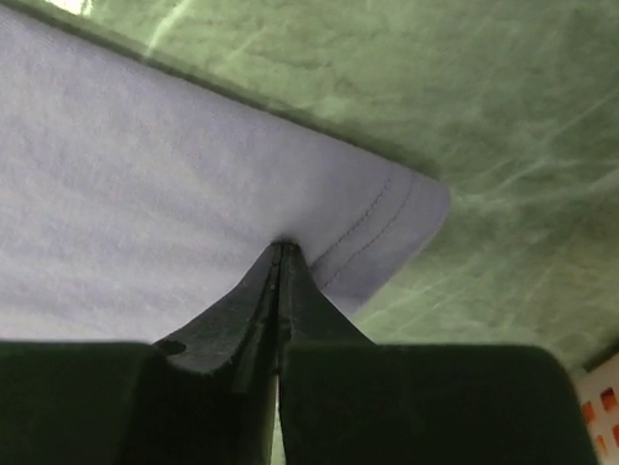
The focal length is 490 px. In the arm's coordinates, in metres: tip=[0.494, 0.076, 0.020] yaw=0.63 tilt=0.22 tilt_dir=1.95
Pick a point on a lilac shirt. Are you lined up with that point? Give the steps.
Lilac shirt: pixel (79, 148)
Spot straight below the gripper: (282, 250)
Error right in the image ≈ -0.051 m
Error up in the image ≈ 0.039 m
Image right, in the arm's axes = (cos(yaw), sin(yaw)) = (cos(0.63), sin(0.63)) = (0.808, 0.589)
Image up, in the arm's axes = (-sin(yaw), cos(yaw)) = (-0.589, 0.808)
Move = error right × image right + error up × image up = -0.051 × (0.808, 0.589) + 0.039 × (-0.589, 0.808) = (-0.064, 0.001) m
Target = tip + move = (0.494, 0.076) + (-0.064, 0.001) = (0.430, 0.077) m
Distance to move = √((-0.064)² + 0.001²) = 0.064 m
Lined up (within 0.02 m)? 0.064 ≥ 0.02, so no
